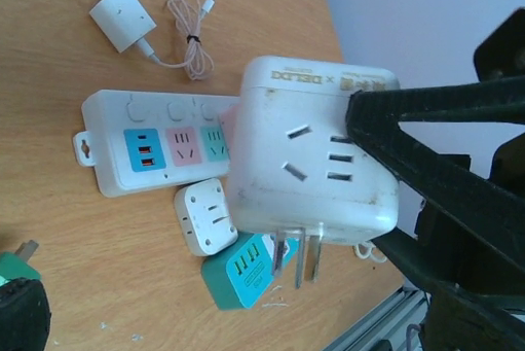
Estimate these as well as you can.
Question: How far sideways must you move the gripper to be aligned with the white power strip at pixel (145, 140)? I need it in cm.
Answer: left 7.1 centimeters

Question: Along the approach vector, what's the offset from the TCP to the white power strip at pixel (145, 140)? I need it in cm.
Answer: 21.9 centimeters

